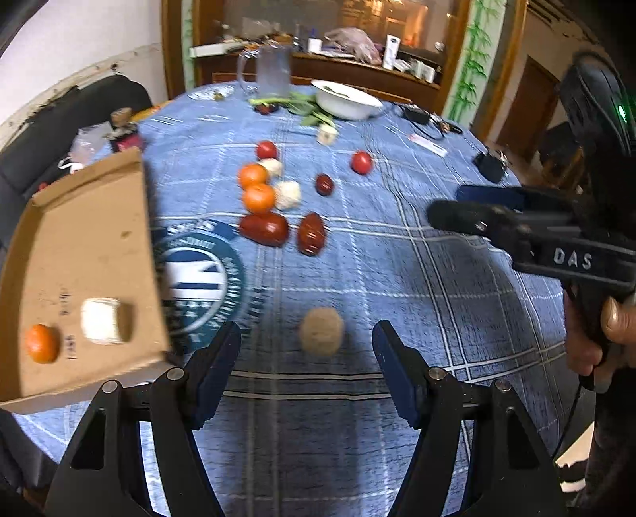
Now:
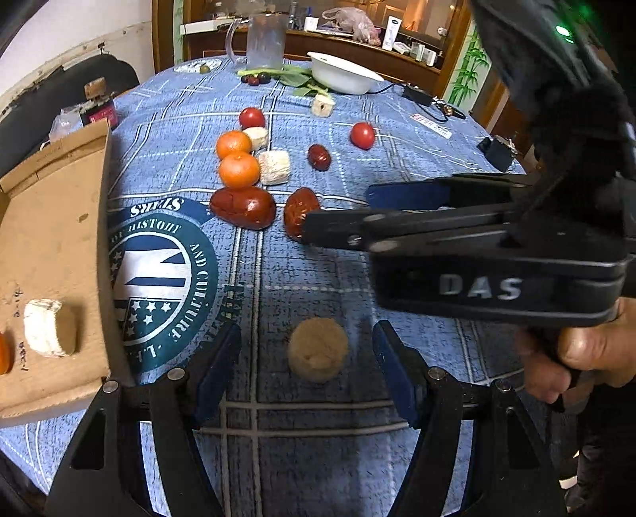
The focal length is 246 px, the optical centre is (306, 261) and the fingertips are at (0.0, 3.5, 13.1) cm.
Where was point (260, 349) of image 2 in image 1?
[278, 334]
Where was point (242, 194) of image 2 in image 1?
[263, 218]
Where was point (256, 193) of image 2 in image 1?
[275, 218]
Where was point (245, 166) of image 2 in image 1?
[264, 195]
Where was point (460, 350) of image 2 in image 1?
[441, 339]
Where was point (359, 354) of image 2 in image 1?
[355, 338]
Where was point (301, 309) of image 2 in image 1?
[310, 305]
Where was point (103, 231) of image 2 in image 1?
[150, 246]
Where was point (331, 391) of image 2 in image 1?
[332, 366]
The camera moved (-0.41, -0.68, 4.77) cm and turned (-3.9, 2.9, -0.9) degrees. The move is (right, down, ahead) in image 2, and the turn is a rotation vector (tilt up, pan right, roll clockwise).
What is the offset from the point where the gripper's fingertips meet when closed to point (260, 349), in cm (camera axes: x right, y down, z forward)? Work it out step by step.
Same point in image 1: (278, 334)
Lens distortion: small
Corrected for the turn = (278, 334) rotated by (3.9, -2.9, 0.9) degrees = (265, 316)
Shift in y = 316 - 349 = -33 px
Pixels from centre = 316 - 261 = 55 px
Depth = (focal length * move down - pixels from centre * move ahead) / shift = (246 * (-0.68) - 55 * 4.77) / (-33) = (-167.28 - 262.35) / (-33) = -429.63 / (-33) = 13.0 cm
Right of the camera ~ -2.6 cm
Down from the camera ~ 5.0 cm
From the fingertips = (right, down, depth) - fingertips = (-2.6, 5.0, 13.0) - (0.0, 3.5, 13.1) = (-2.6, 1.5, -0.1) cm
Between the fingers? maybe
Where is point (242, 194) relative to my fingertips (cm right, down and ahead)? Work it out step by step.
Same point in image 1: (263, 218)
Lens distortion: small
Corrected for the turn = (263, 218) rotated by (3.9, -2.9, 0.9) degrees = (250, 199)
Shift in x = 250 - 242 = 8 px, too small to triangulate
Estimated depth ~ 15.1 cm
Right of the camera ~ -4.1 cm
Down from the camera ~ -4.3 cm
From the fingertips = (right, down, depth) - fingertips = (-4.1, -4.3, 15.1) - (0.0, 3.5, 13.1) = (-4.1, -7.8, 2.0) cm
Between the fingers? no
